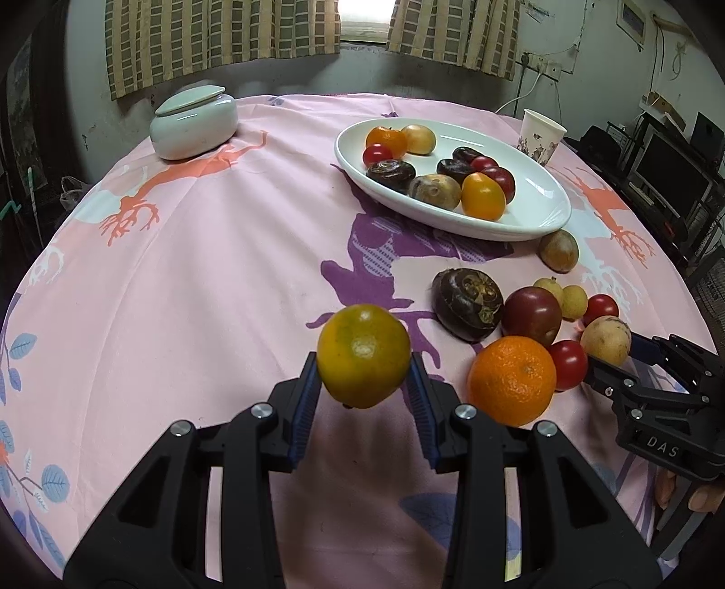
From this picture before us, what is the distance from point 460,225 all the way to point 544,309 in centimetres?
8.0

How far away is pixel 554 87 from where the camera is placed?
2.464 feet

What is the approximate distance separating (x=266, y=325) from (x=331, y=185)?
15.3cm

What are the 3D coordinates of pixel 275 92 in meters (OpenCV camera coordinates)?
(-0.318, -0.712, 0.800)

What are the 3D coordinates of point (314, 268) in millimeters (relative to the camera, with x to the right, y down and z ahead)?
(-32, -13, 181)

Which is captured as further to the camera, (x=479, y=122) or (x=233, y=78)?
(x=233, y=78)

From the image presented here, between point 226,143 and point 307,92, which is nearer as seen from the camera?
point 226,143

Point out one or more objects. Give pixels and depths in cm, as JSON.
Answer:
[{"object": "green-tinged citrus", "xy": [364, 355], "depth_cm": 9.7}, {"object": "pink tabletop", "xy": [204, 280], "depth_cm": 16.7}]

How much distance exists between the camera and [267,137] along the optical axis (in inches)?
12.46

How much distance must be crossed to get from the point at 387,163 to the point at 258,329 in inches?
6.87

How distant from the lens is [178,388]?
119mm

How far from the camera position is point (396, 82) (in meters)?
0.815

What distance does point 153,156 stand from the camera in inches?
11.84

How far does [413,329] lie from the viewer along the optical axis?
15.5 centimetres

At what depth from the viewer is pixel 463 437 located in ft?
0.220

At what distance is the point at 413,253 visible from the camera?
0.191 metres

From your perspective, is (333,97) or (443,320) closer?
(443,320)

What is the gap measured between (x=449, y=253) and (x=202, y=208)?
216 millimetres
